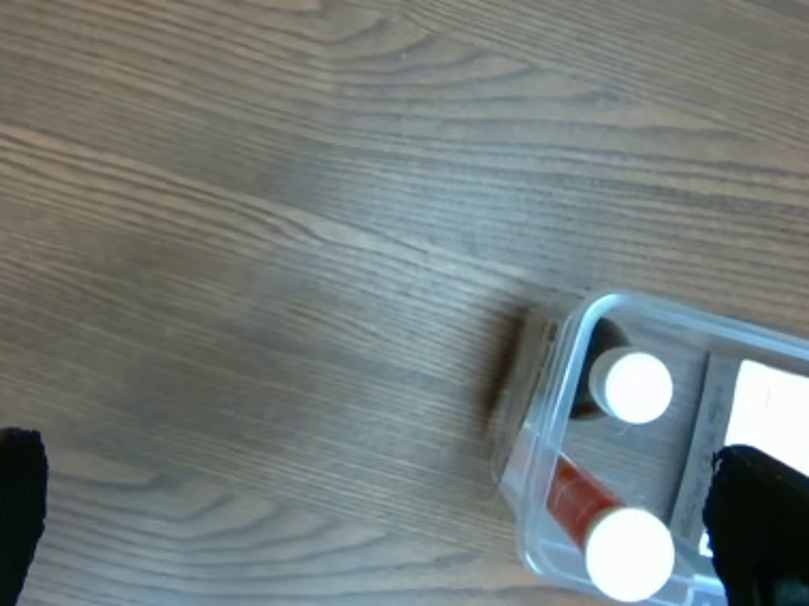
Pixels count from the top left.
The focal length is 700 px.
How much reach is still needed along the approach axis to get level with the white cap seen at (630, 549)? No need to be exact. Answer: Still 11 cm.
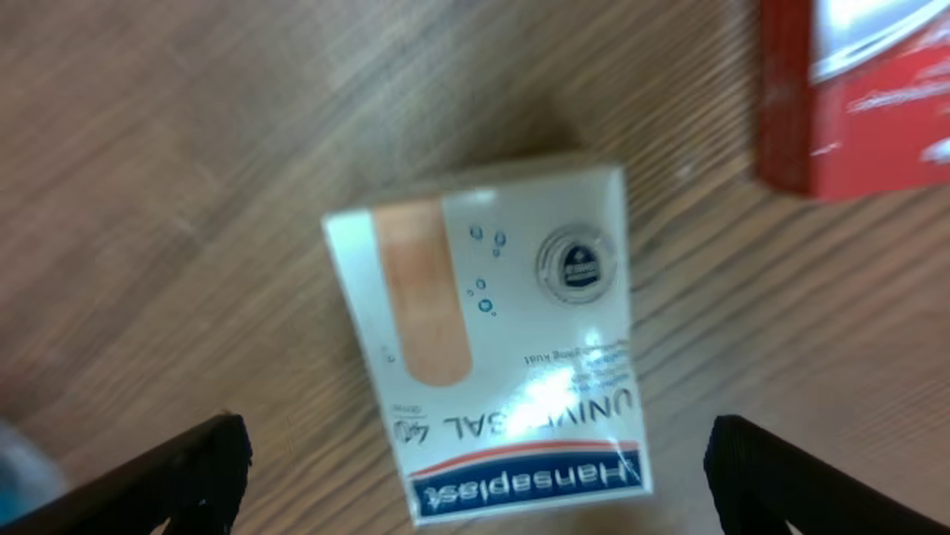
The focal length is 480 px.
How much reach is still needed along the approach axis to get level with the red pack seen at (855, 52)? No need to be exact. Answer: Still 6 cm.
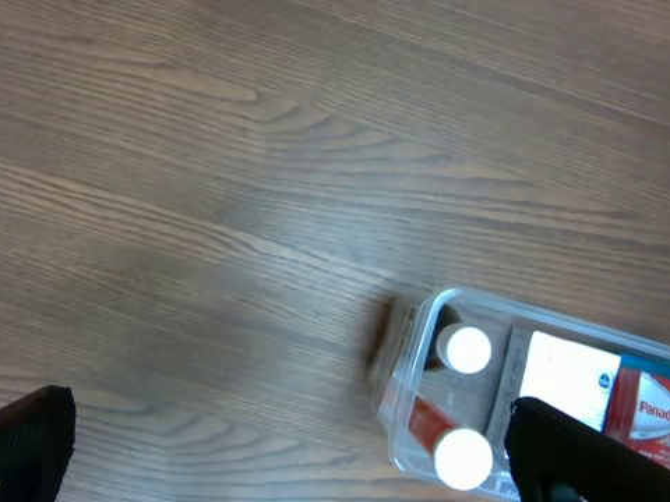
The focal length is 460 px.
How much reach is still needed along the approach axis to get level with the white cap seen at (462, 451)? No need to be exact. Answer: Still 11 cm.
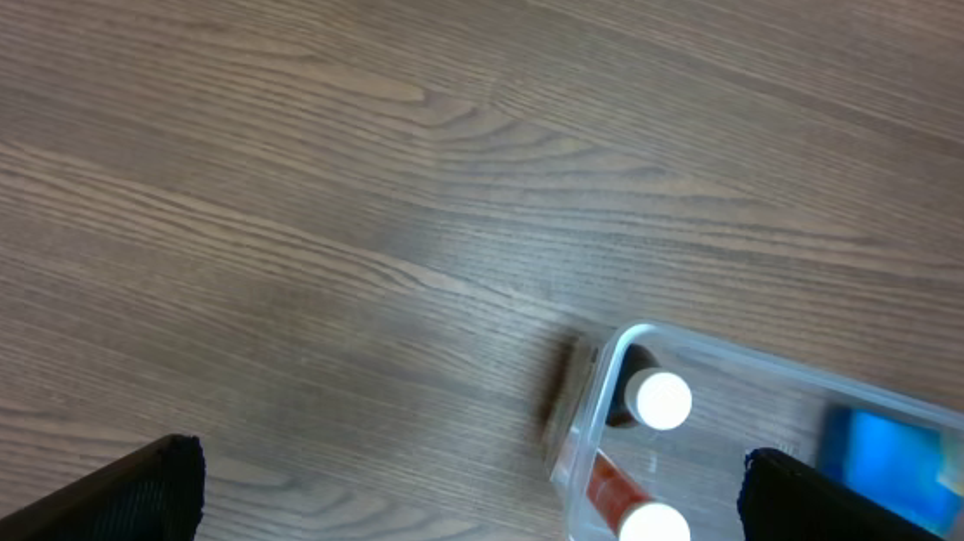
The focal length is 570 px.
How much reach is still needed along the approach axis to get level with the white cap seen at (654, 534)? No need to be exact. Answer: Still 11 cm.
